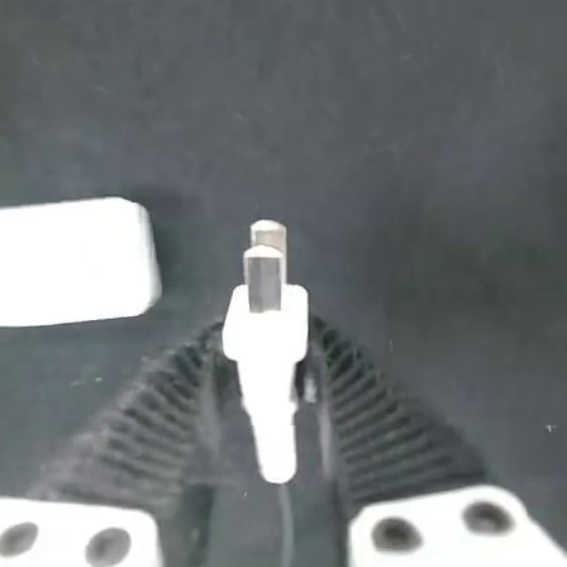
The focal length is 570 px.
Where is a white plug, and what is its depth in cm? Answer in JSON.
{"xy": [266, 332], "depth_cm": 11.3}
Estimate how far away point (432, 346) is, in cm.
18.0
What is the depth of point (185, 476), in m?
0.084
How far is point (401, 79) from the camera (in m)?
0.167
